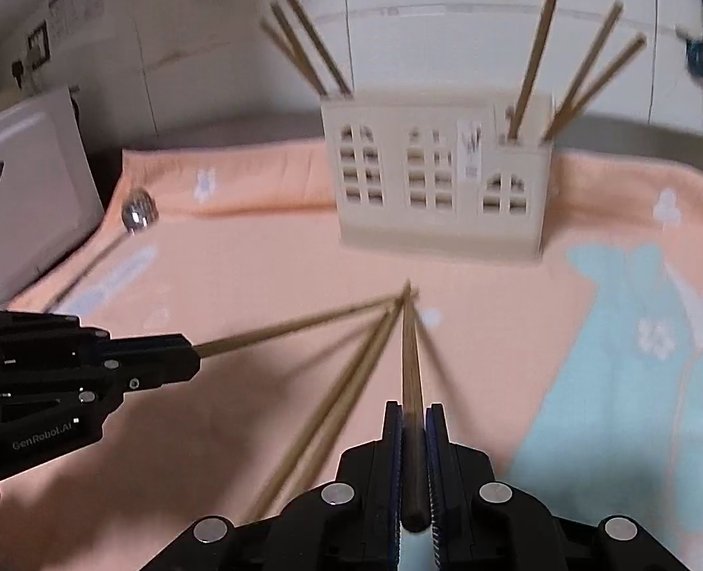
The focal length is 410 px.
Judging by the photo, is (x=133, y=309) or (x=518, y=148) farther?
(x=133, y=309)

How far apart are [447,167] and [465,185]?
0.021 meters

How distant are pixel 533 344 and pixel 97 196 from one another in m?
0.646

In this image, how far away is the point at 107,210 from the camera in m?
0.601

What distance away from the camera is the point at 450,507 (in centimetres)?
7.0

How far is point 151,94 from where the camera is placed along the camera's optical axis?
51.7 cm

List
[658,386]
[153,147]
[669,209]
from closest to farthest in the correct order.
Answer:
[658,386], [669,209], [153,147]

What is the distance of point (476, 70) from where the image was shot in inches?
14.61

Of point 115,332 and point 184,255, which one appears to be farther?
point 184,255

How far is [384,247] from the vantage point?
380 millimetres

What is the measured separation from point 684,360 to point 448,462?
242mm

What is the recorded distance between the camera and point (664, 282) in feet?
0.927

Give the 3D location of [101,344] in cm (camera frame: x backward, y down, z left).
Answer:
(-17.2, 2.6, 12.4)

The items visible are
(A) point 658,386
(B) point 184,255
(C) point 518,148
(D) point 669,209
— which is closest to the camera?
(A) point 658,386

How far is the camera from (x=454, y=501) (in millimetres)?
72

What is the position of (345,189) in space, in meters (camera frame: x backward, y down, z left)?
(-0.363, -0.087, 0.007)

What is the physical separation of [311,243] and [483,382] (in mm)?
234

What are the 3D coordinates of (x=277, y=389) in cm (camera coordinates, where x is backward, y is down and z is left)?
(-25.2, 6.5, 4.8)

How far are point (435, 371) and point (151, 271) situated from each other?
334mm

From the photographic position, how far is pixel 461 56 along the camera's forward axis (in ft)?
1.212

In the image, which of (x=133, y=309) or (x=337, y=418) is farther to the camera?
(x=133, y=309)

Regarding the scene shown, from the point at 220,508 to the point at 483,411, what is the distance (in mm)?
156

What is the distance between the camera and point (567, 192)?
1.228ft
